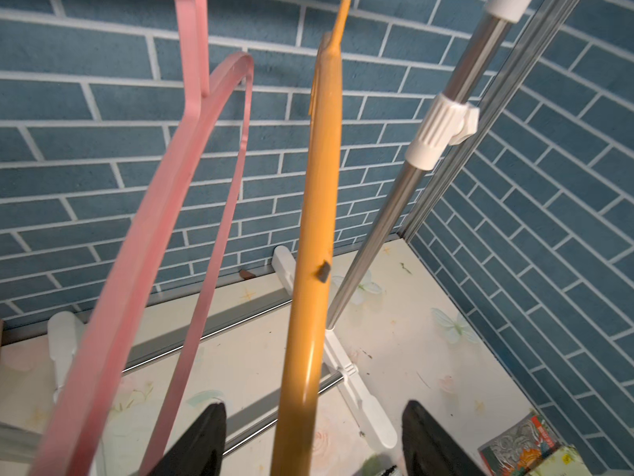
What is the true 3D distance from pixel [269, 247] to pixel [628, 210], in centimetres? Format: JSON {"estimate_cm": 58.1}
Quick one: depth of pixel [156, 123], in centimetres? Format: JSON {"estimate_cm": 28.8}
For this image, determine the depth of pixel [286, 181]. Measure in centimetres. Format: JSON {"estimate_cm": 43.9}
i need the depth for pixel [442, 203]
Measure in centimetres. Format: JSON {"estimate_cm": 65.9}
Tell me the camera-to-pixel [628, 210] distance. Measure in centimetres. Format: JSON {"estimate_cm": 39.7}
